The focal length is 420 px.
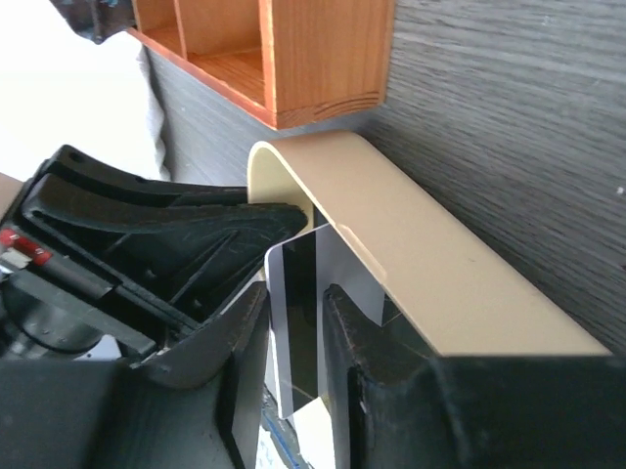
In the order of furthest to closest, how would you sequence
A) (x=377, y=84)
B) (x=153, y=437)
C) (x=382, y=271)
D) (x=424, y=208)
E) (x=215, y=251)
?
(x=215, y=251)
(x=377, y=84)
(x=424, y=208)
(x=382, y=271)
(x=153, y=437)

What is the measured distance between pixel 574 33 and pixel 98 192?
0.613 ft

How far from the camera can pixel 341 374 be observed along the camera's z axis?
0.300 ft

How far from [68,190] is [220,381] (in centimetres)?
14.4

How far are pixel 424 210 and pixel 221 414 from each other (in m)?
0.096

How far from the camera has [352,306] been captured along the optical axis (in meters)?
0.117

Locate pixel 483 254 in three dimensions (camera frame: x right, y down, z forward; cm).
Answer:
(5.1, 0.6, 12.6)

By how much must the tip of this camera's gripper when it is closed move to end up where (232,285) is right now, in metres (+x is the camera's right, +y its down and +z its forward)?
(-0.035, 0.006, 0.065)

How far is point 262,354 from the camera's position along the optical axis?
0.126 meters

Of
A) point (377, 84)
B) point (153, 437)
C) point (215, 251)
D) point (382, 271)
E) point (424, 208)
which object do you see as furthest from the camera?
point (215, 251)

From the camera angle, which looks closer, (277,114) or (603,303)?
(603,303)

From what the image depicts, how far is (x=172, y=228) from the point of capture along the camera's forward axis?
0.186m

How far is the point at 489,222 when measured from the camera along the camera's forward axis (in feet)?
0.466

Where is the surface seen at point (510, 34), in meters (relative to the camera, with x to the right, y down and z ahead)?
(0.053, -0.054, 0.115)

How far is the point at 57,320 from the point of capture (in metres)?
0.194

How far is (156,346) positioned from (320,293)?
0.096 metres

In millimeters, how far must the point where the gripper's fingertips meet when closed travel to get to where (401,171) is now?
65

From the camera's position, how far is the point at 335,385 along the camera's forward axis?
108 mm

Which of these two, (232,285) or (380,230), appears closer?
(380,230)

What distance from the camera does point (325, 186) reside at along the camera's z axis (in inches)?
5.66

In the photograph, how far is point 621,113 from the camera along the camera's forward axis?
99 mm

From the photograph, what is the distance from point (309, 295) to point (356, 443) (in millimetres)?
80

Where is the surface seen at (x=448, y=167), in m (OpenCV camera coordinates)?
(0.047, -0.023, 0.149)

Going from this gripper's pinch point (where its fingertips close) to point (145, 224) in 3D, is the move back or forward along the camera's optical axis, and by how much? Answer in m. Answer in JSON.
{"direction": "forward", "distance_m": 0.032}

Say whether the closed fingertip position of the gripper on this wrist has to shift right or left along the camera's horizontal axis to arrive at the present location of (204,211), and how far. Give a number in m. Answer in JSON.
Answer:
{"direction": "left", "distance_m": 0.044}

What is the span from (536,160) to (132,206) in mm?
159

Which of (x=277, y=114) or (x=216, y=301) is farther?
(x=216, y=301)
